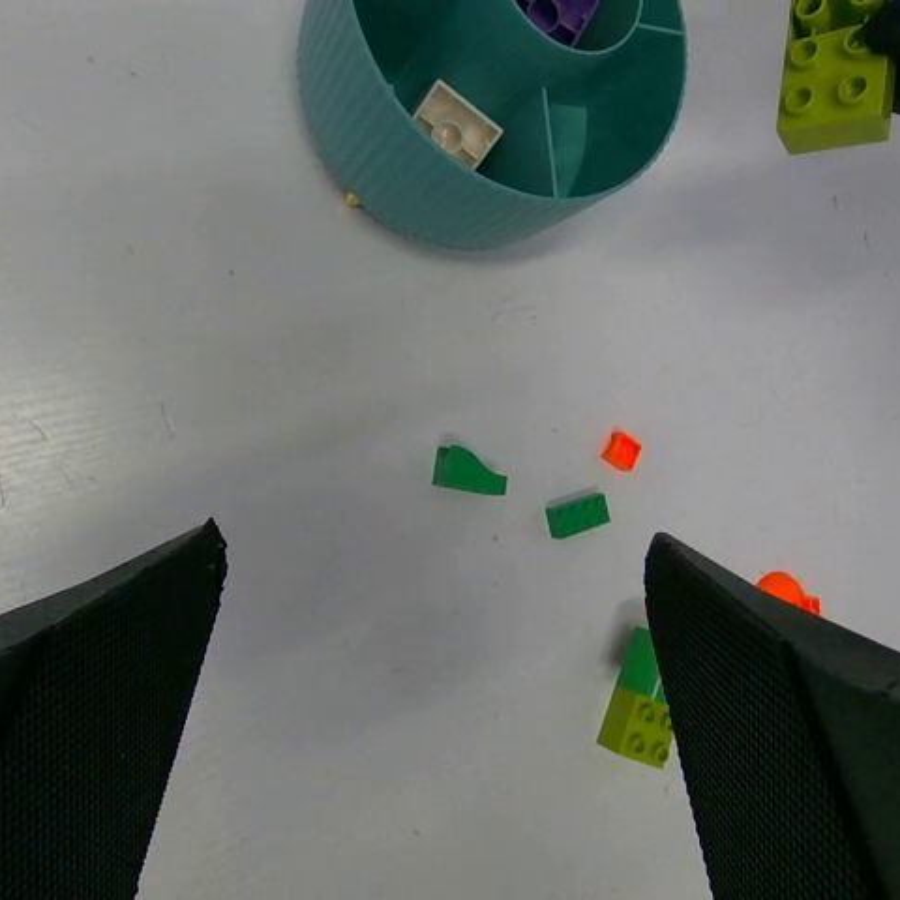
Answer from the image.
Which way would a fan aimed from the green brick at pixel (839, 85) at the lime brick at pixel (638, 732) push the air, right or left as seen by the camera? Left
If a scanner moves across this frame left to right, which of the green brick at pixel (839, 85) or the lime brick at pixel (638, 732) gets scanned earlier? The lime brick
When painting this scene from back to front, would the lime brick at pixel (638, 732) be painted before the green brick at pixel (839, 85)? Yes
